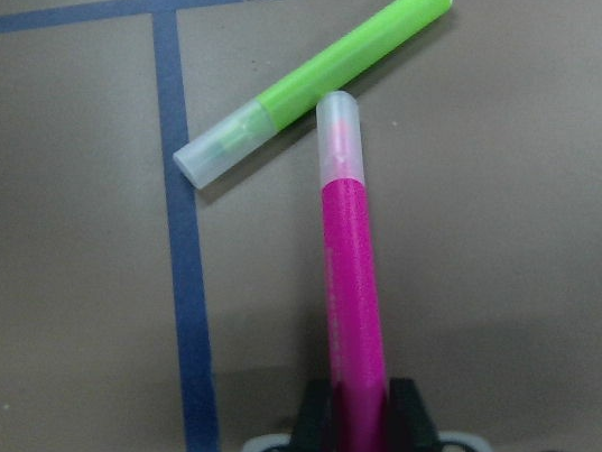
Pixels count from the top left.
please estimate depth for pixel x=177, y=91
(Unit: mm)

207

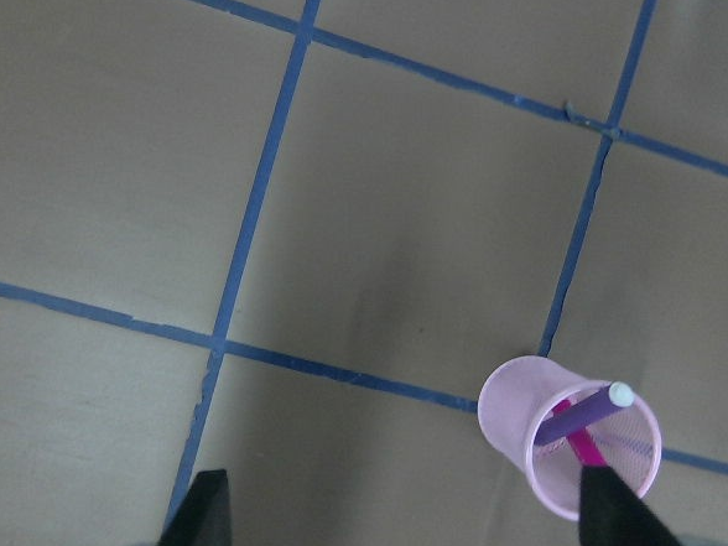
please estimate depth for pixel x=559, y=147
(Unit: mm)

446

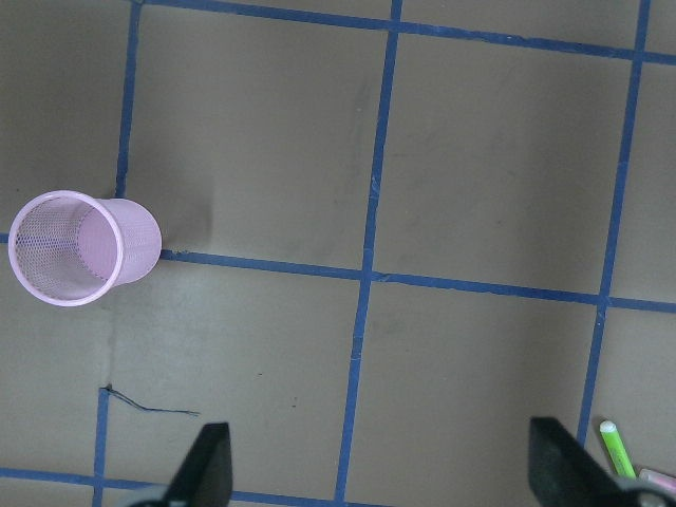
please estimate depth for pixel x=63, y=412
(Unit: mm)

494

